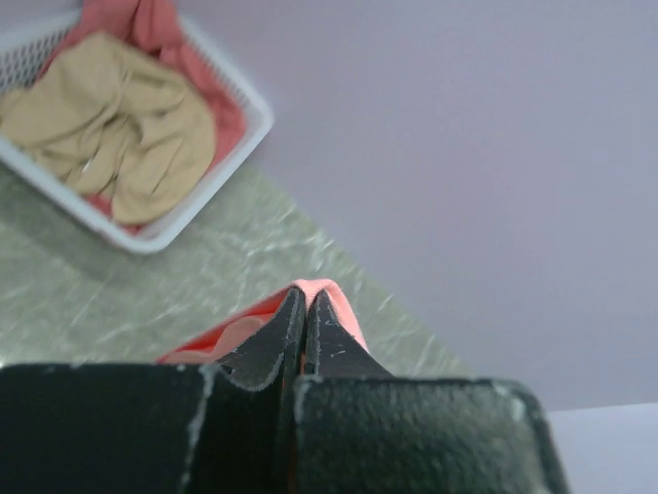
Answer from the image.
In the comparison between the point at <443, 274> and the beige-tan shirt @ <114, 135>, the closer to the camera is the beige-tan shirt @ <114, 135>.
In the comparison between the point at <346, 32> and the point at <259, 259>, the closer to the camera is the point at <346, 32>.
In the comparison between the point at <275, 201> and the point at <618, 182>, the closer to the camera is the point at <618, 182>.
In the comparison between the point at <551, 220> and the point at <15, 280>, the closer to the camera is the point at <15, 280>.
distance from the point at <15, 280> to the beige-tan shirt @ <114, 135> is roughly 20.7 cm
